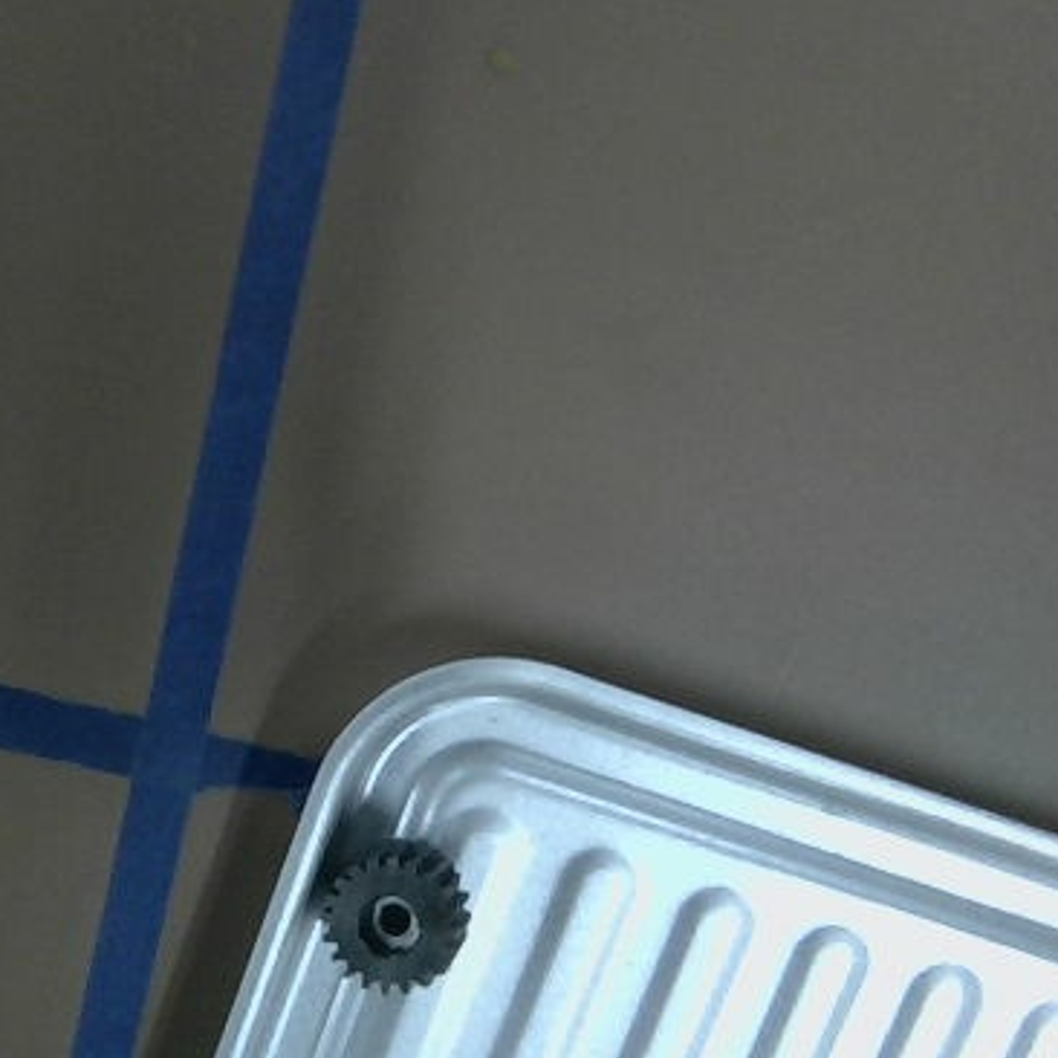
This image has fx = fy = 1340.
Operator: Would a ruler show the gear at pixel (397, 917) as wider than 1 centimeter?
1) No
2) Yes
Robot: 2) Yes
